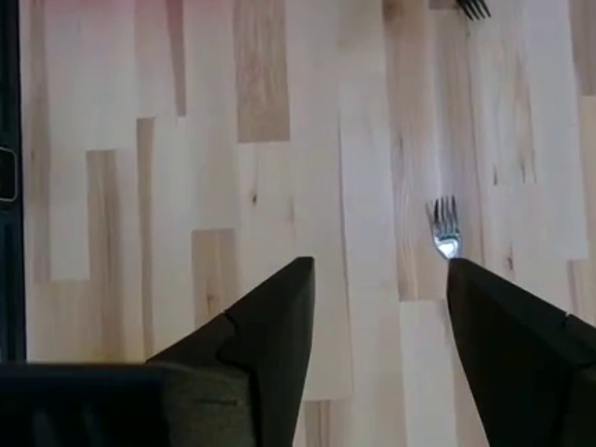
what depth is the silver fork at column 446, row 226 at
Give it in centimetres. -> 39.9 centimeters
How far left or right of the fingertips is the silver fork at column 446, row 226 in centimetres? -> 8.3 centimeters to the right
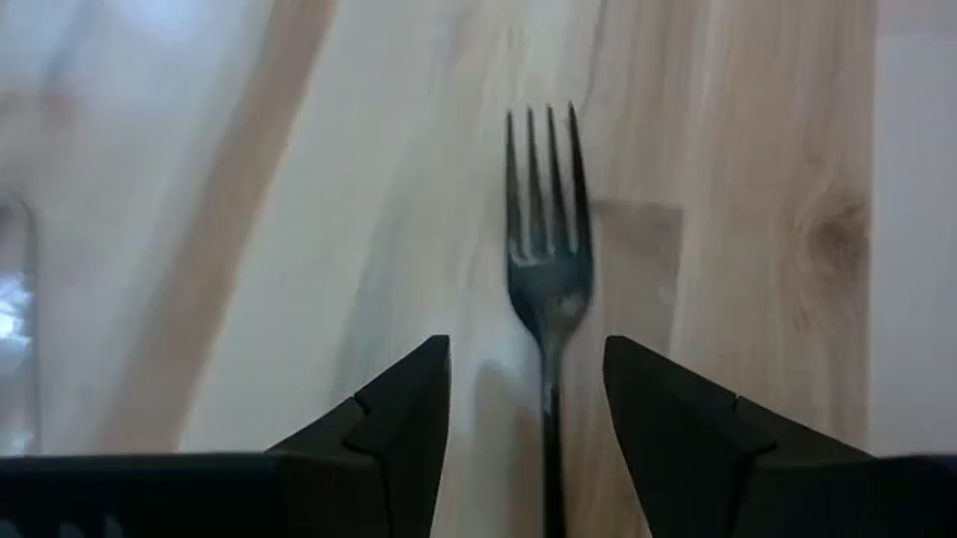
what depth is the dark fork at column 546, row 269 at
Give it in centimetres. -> 13.8 centimeters
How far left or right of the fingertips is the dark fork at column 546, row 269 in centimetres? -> 0.8 centimeters to the right
